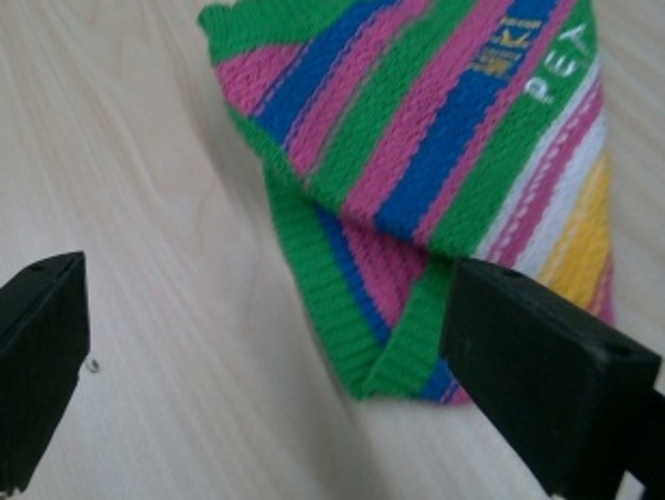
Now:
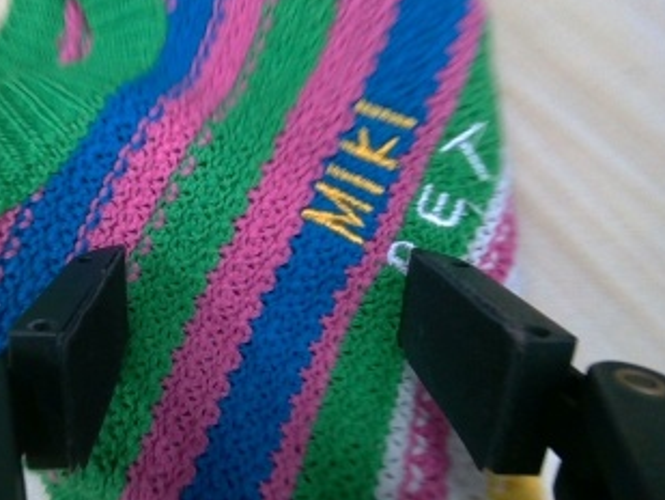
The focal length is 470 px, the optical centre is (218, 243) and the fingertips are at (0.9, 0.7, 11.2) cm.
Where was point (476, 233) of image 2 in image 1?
[583, 80]
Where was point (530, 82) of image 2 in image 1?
[619, 33]
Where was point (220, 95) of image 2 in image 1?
[417, 9]
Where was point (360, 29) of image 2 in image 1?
out of view
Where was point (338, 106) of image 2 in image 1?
[489, 21]
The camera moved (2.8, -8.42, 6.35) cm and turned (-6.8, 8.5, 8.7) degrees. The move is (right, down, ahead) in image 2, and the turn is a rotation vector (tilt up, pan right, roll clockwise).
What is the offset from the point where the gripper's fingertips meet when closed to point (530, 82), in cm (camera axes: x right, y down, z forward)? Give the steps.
Match in image 1: (619, 33)
Lens distortion: small
With the camera's turn undone = (619, 33) rotated by (6.8, -8.5, -8.7) degrees = (495, -64)
Disparity in y = -64 - 82 = -146 px
Pixels from centre = -64 - 243 = -307 px
Depth = (focal length × move down - pixels from centre × move ahead) / disparity = (470 × (-8.42) - (-307) × 6.35) / (-146) = (-3957.4 - (-1949.45)) / (-146) = -2007.95 / (-146) = 13.8 cm
Right of the camera ≈ 9.3 cm
Down from the camera ≈ -4.8 cm
Offset = (right, down, depth) - fingertips = (9.3, -4.8, 13.8) - (0.9, 0.7, 11.2) = (8.4, -5.5, 2.6) cm
Between the fingers? no
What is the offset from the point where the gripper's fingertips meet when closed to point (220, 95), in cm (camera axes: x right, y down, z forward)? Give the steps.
Match in image 1: (417, 9)
Lens distortion: small
With the camera's turn undone = (417, 9) rotated by (6.8, -8.5, -8.7) degrees = (308, -76)
Disparity in y = -76 - 95 = -171 px
Pixels from centre = -76 - 243 = -319 px
Depth = (focal length × move down - pixels from centre × move ahead) / disparity = (470 × (-8.42) - (-319) × 6.35) / (-171) = (-3957.4 - (-2025.65)) / (-171) = -1931.75 / (-171) = 11.3 cm
Right of the camera = (x - centre x) × depth / focal length = (220 - 218) × 11.3 / 470 = 0.0 cm
Down from the camera = (y - centre y) × depth / focal length = (95 - 243) × 11.3 / 470 = -3.6 cm
Offset = (right, down, depth) - fingertips = (0.0, -3.6, 11.3) - (0.9, 0.7, 11.2) = (-0.9, -4.3, 0.1) cm
Between the fingers? no
